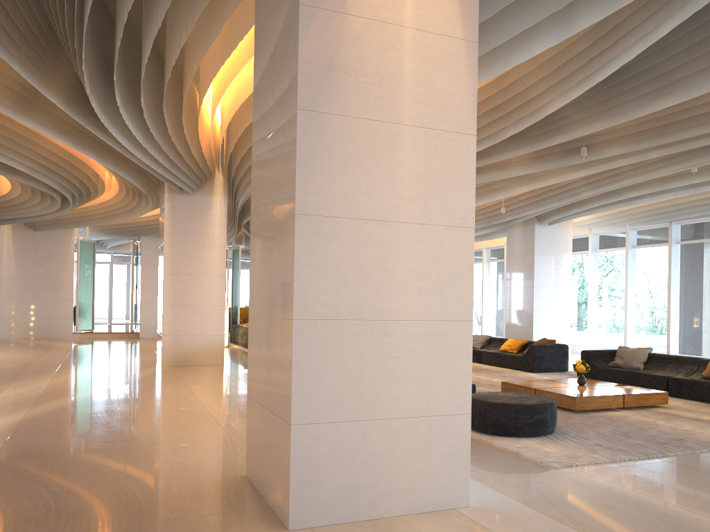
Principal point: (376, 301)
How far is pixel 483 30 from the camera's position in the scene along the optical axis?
5.44 m

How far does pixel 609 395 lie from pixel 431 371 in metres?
4.81

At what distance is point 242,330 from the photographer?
1801cm

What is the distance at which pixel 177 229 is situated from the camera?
1254cm

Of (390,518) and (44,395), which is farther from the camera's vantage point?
(44,395)

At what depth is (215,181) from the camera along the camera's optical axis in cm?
1284

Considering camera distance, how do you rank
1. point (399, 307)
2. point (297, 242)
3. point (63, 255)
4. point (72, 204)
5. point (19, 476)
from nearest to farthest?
point (297, 242) → point (399, 307) → point (19, 476) → point (72, 204) → point (63, 255)

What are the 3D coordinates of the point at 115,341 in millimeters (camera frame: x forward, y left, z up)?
(19628, 8327, -1268)

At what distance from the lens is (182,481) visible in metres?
4.57

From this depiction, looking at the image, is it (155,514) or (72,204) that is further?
(72,204)

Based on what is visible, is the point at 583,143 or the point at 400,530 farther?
the point at 583,143

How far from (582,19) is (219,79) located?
5123 mm

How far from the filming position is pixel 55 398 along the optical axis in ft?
27.0

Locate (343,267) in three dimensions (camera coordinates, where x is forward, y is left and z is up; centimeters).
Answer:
(376, 20, 21)

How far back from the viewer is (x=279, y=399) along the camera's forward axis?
12.7ft

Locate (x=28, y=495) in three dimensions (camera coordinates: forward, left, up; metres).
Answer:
(4.18, 2.36, -1.32)

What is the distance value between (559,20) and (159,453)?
4.97 meters

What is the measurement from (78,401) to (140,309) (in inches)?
547

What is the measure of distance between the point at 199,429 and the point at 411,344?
3.43 metres

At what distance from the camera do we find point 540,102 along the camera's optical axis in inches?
269

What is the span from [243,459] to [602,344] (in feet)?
47.1

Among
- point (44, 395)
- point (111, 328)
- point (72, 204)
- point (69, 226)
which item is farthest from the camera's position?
point (111, 328)

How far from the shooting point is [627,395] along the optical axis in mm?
8071
